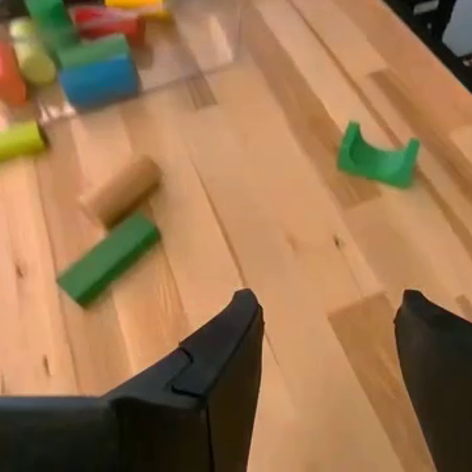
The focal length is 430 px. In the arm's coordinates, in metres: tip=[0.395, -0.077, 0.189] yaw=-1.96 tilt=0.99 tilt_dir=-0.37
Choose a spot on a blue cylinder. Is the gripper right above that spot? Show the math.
Blue cylinder: at (98, 83)
Going straight down, the gripper lands at: (318, 448)
Error right in the picture ≈ -0.181 m
Error up in the picture ≈ 0.283 m
Picture right, in the arm's axes = (cos(yaw), sin(yaw)) = (cos(-1.96), sin(-1.96)) = (-0.379, -0.925)
Picture up, in the arm's axes = (-sin(yaw), cos(yaw)) = (0.925, -0.379)
Move = error right × picture right + error up × picture up = -0.181 × (-0.379, -0.925) + 0.283 × (0.925, -0.379) = (0.330, 0.060) m
Target = tip + move = (0.395, -0.077) + (0.330, 0.060) = (0.725, -0.017) m
Length of the move = √(0.330² + 0.060²) = 0.335 m
Lined up (within 0.02 m)? 0.335 ≥ 0.02, so no
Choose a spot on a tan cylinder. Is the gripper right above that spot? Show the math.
Tan cylinder: at (114, 196)
Going straight down, the gripper lands at: (318, 448)
Error right in the picture ≈ -0.143 m
Error up in the picture ≈ 0.162 m
Picture right, in the arm's axes = (cos(yaw), sin(yaw)) = (cos(-1.96), sin(-1.96)) = (-0.379, -0.925)
Picture up, in the arm's axes = (-sin(yaw), cos(yaw)) = (0.925, -0.379)
Move = error right × picture right + error up × picture up = -0.143 × (-0.379, -0.925) + 0.162 × (0.925, -0.379) = (0.204, 0.071) m
Target = tip + move = (0.395, -0.077) + (0.204, 0.071) = (0.599, -0.006) m
Length of the move = √(0.204² + 0.071²) = 0.216 m
Lined up (within 0.02 m)? 0.216 ≥ 0.02, so no
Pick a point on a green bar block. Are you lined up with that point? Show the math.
Green bar block: at (110, 257)
Going straight down, the gripper lands at: (318, 448)
Error right in the picture ≈ -0.140 m
Error up in the picture ≈ 0.117 m
Picture right, in the arm's axes = (cos(yaw), sin(yaw)) = (cos(-1.96), sin(-1.96)) = (-0.379, -0.925)
Picture up, in the arm's axes = (-sin(yaw), cos(yaw)) = (0.925, -0.379)
Move = error right × picture right + error up × picture up = -0.140 × (-0.379, -0.925) + 0.117 × (0.925, -0.379) = (0.161, 0.085) m
Target = tip + move = (0.395, -0.077) + (0.161, 0.085) = (0.556, 0.008) m
Length of the move = √(0.161² + 0.085²) = 0.182 m
Lined up (within 0.02 m)? 0.182 ≥ 0.02, so no
